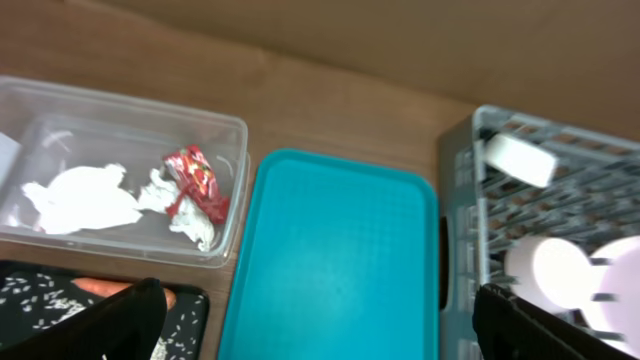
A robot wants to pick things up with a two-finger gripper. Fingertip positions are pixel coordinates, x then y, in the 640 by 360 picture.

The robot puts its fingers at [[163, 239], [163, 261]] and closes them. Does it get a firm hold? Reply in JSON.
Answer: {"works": true}

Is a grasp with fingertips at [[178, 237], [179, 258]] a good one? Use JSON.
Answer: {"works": false, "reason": "blocked"}

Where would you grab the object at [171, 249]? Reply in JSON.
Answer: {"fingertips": [[160, 260], [165, 238]]}

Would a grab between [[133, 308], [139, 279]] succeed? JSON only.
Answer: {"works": false, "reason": "misses"}

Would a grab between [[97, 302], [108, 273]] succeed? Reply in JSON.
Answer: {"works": true}

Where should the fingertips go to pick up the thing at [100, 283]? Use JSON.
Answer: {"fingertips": [[95, 304], [105, 271]]}

